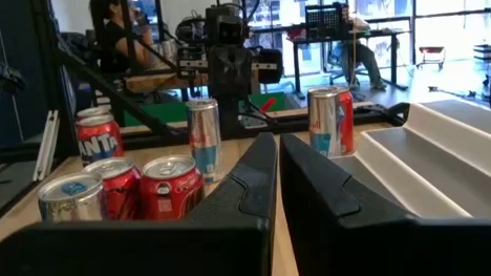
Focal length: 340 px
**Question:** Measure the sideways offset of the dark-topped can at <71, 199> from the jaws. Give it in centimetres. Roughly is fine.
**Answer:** left by 16 centimetres

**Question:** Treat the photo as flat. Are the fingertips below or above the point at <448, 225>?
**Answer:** above

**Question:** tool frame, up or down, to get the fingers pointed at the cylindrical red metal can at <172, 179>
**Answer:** down

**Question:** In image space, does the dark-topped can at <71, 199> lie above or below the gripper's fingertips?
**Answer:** below

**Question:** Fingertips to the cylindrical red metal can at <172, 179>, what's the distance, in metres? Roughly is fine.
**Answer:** 0.24 metres

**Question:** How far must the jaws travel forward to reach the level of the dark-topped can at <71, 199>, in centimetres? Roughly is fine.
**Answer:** 13 centimetres

